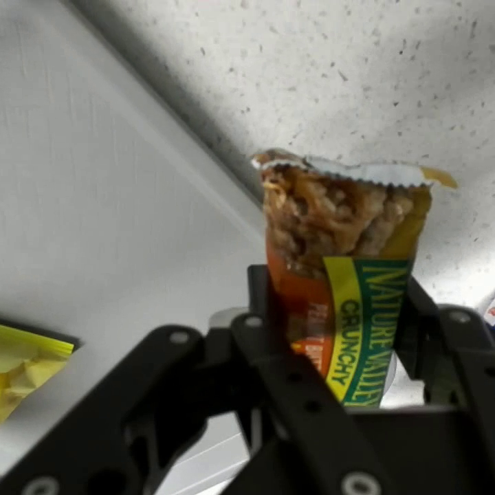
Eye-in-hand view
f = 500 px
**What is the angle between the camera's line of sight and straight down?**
roughly 38°

